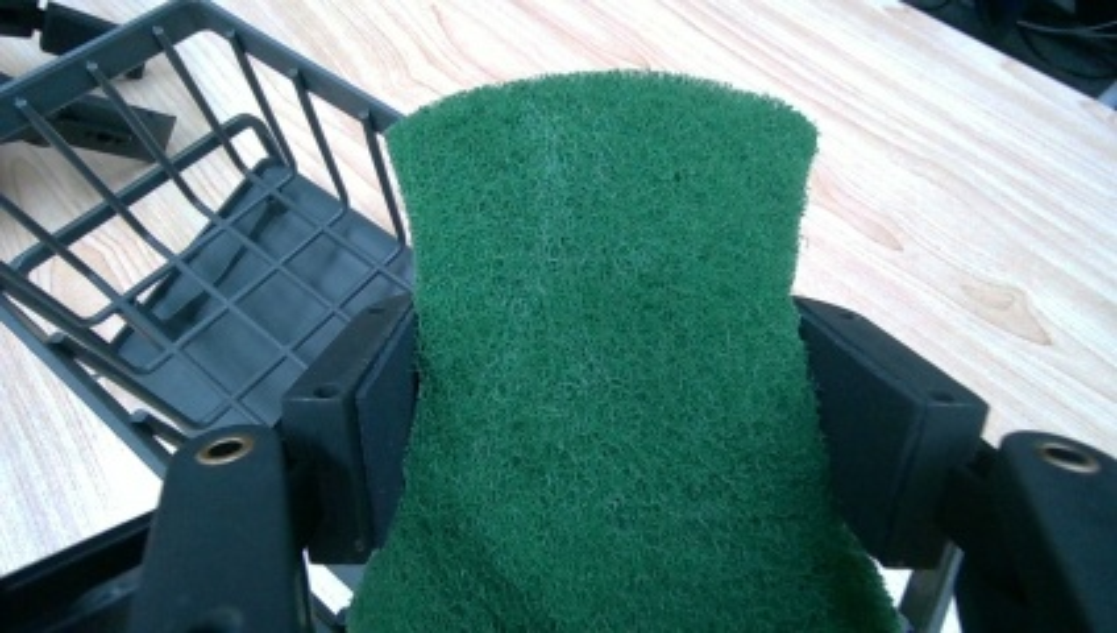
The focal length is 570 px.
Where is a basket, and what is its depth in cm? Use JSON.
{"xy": [198, 257], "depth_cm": 20.0}
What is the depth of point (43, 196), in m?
0.26
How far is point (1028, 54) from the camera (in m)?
1.35
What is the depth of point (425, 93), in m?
0.30
